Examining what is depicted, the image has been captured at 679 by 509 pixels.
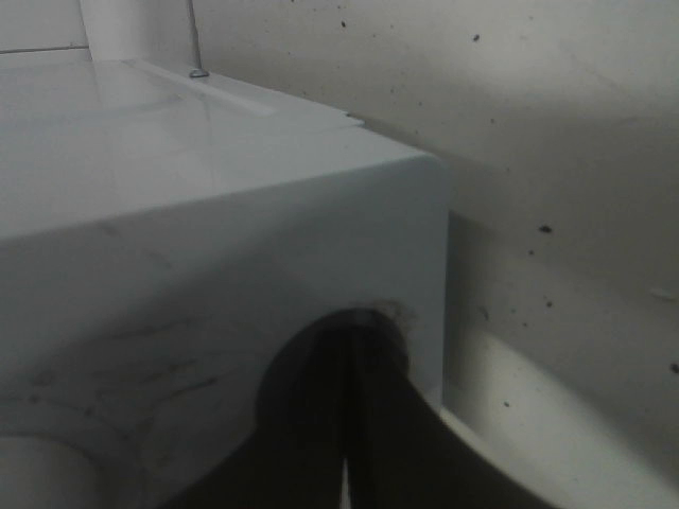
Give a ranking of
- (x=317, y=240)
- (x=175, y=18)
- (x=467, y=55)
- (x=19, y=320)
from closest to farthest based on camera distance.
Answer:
(x=19, y=320) < (x=317, y=240) < (x=467, y=55) < (x=175, y=18)

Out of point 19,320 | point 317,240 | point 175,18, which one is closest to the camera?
point 19,320

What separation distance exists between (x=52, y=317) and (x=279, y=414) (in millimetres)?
36

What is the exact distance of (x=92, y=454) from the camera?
85 millimetres

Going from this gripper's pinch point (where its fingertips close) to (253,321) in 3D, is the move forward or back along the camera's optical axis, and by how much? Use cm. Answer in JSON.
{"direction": "back", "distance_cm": 2.7}

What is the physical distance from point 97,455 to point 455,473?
5.7cm

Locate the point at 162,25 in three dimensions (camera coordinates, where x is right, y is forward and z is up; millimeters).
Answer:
(-123, 371, 144)

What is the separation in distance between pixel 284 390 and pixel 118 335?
3.4 cm

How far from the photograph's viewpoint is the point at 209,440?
9.6 cm

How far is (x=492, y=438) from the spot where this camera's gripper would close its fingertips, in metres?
0.054

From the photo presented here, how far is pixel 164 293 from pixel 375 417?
0.125 ft

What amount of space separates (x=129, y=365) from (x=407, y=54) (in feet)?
0.333

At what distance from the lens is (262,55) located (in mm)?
229

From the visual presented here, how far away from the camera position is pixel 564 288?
0.111m

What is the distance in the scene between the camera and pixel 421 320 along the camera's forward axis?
115 mm

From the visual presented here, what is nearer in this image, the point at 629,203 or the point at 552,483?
the point at 629,203

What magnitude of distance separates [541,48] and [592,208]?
0.032 meters

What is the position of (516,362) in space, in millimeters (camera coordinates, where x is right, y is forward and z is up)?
(43, 129, -31)

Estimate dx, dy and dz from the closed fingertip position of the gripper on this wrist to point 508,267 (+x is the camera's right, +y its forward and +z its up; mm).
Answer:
(39, 4, 23)

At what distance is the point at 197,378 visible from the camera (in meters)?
0.092

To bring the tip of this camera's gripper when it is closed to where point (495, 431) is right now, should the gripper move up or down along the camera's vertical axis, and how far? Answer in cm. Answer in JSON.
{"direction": "down", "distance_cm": 2.2}

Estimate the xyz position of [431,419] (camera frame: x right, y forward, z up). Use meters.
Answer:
(0.014, 0.081, -0.028)

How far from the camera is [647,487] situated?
0.104 metres

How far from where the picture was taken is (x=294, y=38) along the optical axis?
19.8cm

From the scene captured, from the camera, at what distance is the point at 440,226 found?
10.9cm

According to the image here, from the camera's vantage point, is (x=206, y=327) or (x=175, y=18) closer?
(x=206, y=327)
